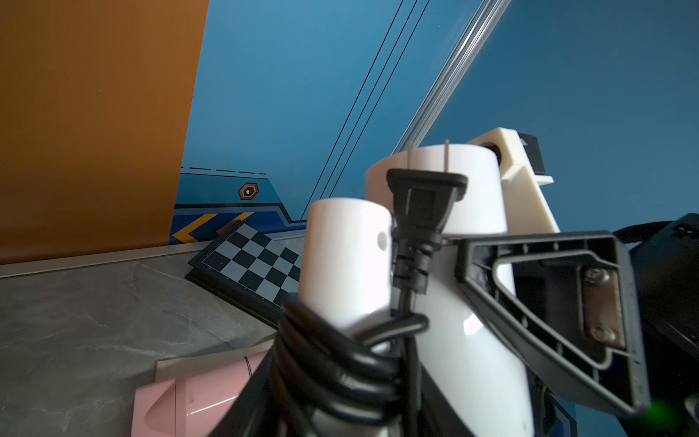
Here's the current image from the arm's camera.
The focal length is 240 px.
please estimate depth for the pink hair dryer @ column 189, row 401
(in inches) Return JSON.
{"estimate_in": 10.6}
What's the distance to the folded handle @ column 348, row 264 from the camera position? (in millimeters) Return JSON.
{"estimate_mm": 73}
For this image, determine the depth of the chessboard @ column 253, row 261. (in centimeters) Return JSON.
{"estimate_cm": 49.2}
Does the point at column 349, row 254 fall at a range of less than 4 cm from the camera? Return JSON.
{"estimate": false}
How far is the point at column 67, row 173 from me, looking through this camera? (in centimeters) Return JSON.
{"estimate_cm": 33.1}
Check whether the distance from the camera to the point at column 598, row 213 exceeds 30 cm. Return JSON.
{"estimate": true}
